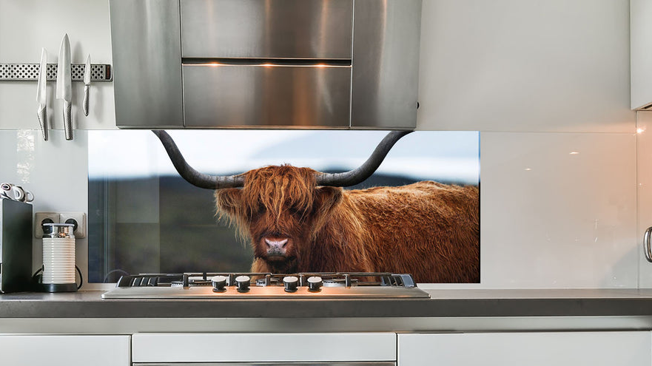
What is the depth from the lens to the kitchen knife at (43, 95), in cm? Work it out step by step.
Edges: (42, 49), (44, 141)
Real size across the view ≈ 31.4 cm
Size in pixels = √((44 − 42)² + (141 − 49)²) = 92 px
Focal length ≈ 610 px
Distance from the camera = focal length × real size / size in pixels = 610 × 31.4 / 92 = 208.2 cm
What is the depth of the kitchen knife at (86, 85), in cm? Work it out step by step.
Edges: (88, 55), (85, 116)
Real size across the view ≈ 21.2 cm
Size in pixels = √((88 − 85)² + (116 − 55)²) = 61 px
Distance from the camera = focal length × real size / size in pixels = 610 × 21.2 / 61 = 212.0 cm
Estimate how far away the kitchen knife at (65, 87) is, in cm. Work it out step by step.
Edges: (64, 34), (67, 140)
Real size across the view ≈ 36.3 cm
Size in pixels = √((67 − 64)² + (140 − 34)²) = 106 px
Distance from the camera = focal length × real size / size in pixels = 610 × 36.3 / 106 = 208.9 cm
